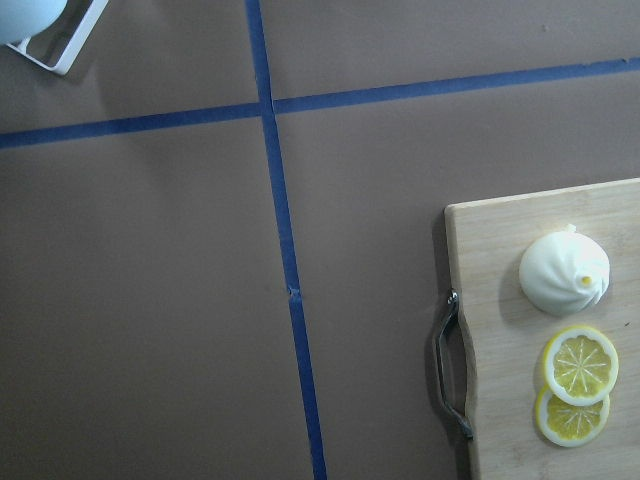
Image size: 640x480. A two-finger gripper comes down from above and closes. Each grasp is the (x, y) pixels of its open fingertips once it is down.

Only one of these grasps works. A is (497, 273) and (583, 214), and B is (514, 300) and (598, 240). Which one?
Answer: B

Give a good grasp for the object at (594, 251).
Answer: [[541, 326], [571, 217]]

